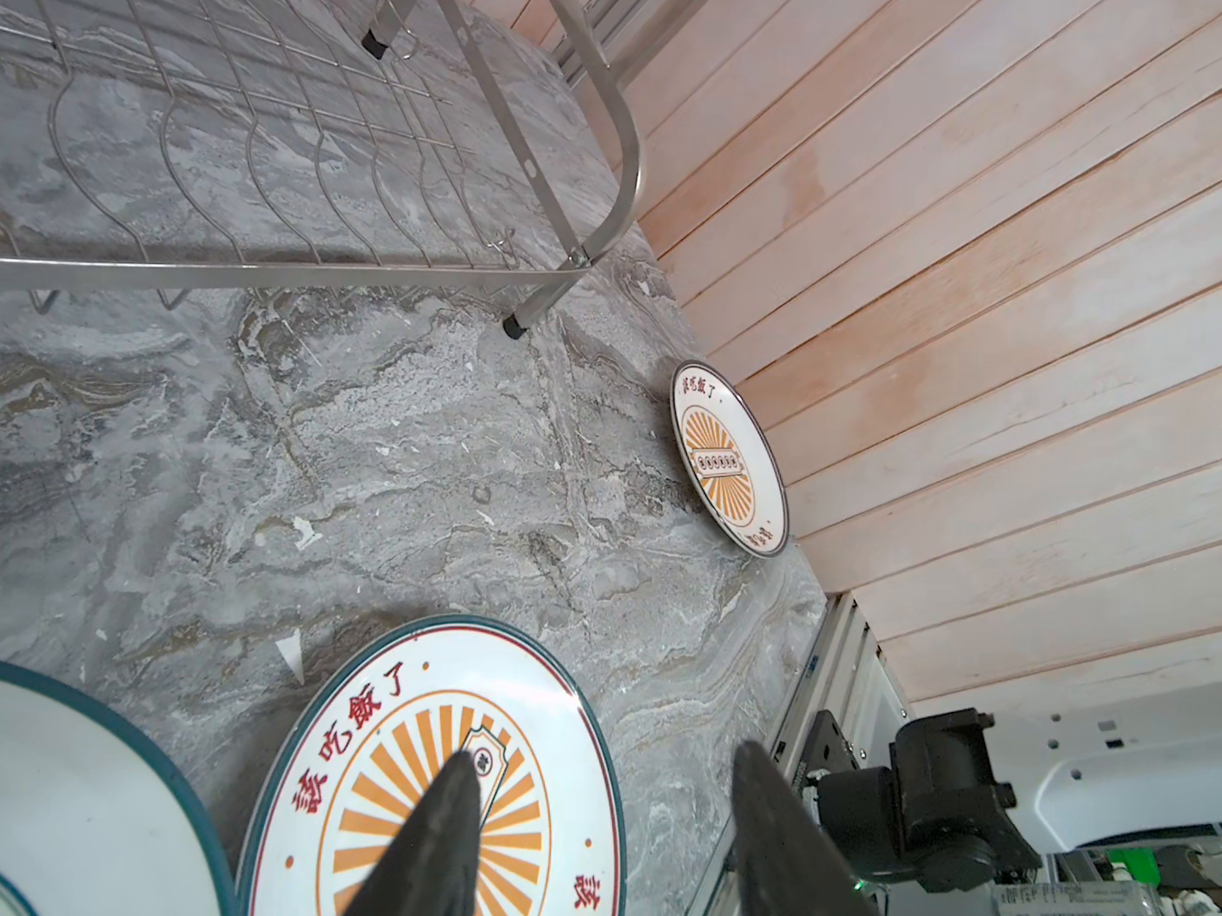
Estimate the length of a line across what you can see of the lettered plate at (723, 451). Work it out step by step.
Real size ~ 19.3 cm
Opposite edges: (686, 362), (769, 556)
Apparent size = sqrt((769 - 686)**2 + (556 - 362)**2) = 211 px
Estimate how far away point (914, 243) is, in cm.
61.7
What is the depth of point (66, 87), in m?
0.251
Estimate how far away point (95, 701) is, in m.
0.167
